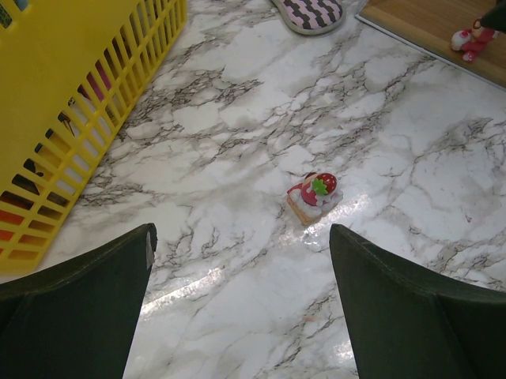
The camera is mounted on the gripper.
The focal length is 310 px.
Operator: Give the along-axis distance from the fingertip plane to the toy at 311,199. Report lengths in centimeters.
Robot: Roughly 11.3 cm.
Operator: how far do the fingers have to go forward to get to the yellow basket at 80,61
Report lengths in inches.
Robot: Roughly 6.6 in.
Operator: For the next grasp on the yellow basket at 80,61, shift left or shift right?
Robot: Left.
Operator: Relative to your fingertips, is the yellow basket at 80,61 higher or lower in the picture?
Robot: Higher.
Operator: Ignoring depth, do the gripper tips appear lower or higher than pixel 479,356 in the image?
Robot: Higher.
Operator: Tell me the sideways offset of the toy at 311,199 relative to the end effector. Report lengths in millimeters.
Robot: 63 mm to the right.
